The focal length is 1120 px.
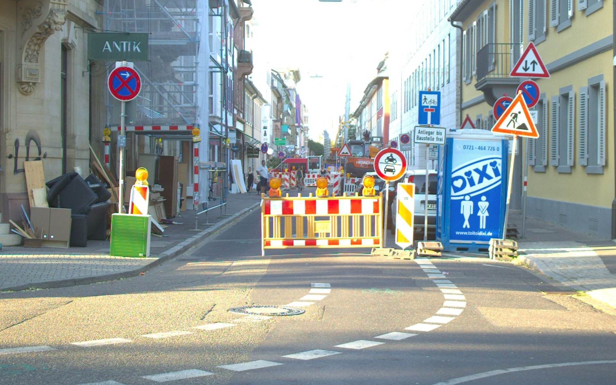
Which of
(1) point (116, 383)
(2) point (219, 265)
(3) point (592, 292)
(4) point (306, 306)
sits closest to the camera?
(1) point (116, 383)

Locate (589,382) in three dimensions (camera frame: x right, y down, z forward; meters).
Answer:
(2.12, 1.42, 8.40)

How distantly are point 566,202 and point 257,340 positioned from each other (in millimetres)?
19848

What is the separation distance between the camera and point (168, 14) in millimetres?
29081

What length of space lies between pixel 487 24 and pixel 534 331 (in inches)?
1287

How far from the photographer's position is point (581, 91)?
26.9 metres

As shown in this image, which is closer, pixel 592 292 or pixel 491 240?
pixel 592 292

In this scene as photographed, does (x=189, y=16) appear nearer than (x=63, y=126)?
No

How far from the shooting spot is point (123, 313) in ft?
39.0

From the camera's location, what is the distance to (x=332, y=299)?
13249 millimetres

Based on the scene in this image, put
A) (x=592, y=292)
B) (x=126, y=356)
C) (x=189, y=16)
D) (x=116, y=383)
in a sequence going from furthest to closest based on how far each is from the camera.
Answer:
(x=189, y=16), (x=592, y=292), (x=126, y=356), (x=116, y=383)

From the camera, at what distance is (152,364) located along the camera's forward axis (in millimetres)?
8566

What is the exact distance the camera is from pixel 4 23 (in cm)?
1982

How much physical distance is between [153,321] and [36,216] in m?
9.77

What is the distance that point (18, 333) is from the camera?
10.2 m

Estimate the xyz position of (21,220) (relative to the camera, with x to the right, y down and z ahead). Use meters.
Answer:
(-5.17, 0.49, 20.08)

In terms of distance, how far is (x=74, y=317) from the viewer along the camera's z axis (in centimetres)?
1148

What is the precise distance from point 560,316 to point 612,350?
7.88 feet

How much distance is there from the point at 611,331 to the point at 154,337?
15.4 feet

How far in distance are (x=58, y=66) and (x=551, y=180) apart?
587 inches

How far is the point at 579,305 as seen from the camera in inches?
538

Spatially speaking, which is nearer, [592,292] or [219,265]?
[592,292]

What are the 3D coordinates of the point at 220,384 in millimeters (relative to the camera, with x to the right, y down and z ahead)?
(-612, 1339, 7821)
